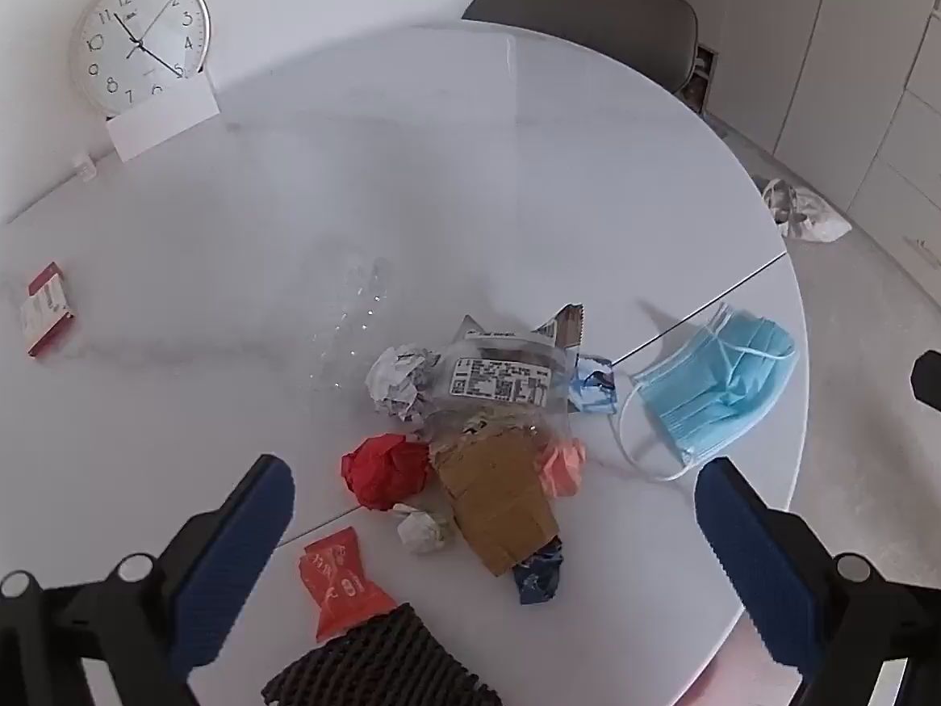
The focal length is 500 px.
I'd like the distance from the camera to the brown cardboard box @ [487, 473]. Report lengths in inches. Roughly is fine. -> It's about 11in away.
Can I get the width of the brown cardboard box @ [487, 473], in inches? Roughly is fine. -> Best guess: 2in.
